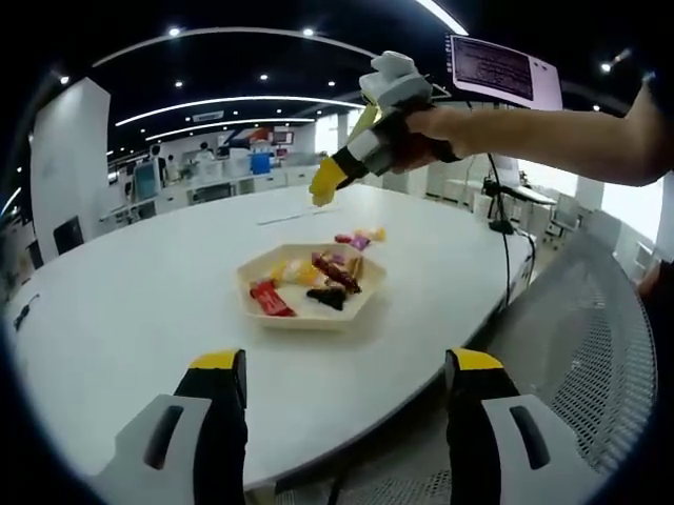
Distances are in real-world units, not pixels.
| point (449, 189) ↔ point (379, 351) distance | 488 centimeters |
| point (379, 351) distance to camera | 22 centimeters |
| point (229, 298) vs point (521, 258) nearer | point (229, 298) |
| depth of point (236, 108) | 435 centimeters |
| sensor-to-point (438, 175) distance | 434 centimeters |
